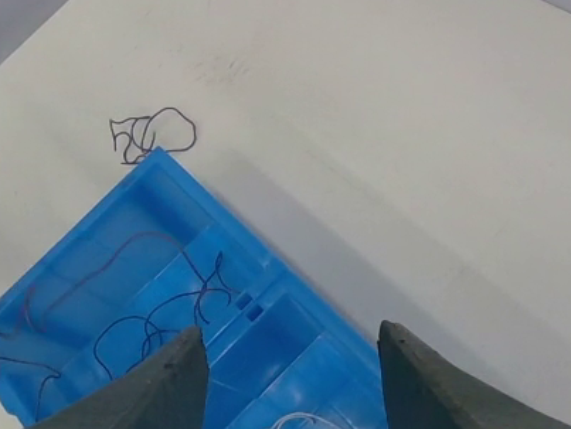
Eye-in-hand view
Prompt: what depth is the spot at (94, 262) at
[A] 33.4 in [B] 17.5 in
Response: [B] 17.5 in

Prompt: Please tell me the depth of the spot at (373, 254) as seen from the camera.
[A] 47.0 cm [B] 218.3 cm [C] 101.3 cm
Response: [A] 47.0 cm

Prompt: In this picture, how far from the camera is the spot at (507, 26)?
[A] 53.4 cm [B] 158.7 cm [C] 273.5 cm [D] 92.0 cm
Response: [A] 53.4 cm

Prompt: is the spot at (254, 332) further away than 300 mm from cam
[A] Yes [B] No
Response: [A] Yes

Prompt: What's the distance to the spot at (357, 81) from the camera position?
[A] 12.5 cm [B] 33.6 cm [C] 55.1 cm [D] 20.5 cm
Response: [C] 55.1 cm

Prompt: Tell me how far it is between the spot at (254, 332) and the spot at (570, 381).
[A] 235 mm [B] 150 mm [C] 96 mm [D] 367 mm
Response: [A] 235 mm

